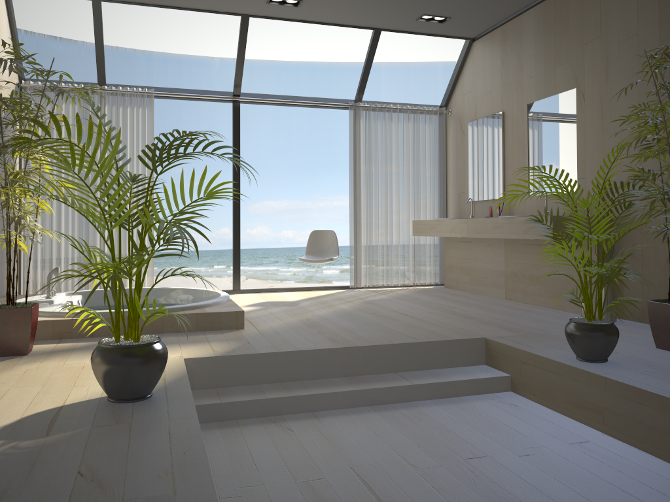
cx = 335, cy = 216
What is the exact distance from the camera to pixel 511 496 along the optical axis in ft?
6.75

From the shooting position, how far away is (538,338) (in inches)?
141

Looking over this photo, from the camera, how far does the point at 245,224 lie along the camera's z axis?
1641cm

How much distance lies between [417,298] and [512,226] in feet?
4.40

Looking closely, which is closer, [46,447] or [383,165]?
[46,447]

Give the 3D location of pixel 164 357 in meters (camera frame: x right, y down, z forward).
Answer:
(-0.70, 0.58, 2.36)

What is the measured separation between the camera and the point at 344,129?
55.2 ft

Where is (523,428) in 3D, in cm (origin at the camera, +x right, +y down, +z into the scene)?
(90, 101, 275)

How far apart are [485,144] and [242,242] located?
11235 mm

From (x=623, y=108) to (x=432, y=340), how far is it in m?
2.34

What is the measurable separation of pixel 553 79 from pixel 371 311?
2.57 m

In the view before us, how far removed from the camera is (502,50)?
5805 millimetres

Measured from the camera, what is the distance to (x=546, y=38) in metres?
5.16

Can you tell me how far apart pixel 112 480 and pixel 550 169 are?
238 centimetres

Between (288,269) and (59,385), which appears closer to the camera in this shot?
(59,385)

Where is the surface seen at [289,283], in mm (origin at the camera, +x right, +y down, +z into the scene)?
(-1304, 1925, 16604)

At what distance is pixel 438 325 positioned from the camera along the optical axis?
13.5ft

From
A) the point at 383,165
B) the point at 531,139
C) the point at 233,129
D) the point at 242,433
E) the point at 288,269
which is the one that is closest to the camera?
the point at 242,433

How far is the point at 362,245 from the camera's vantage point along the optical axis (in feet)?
21.3

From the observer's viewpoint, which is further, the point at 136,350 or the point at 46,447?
the point at 136,350

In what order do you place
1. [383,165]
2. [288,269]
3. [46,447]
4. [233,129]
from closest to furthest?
[46,447] < [233,129] < [383,165] < [288,269]

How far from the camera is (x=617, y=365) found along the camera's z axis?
9.45ft

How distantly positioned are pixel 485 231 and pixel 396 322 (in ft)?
4.65
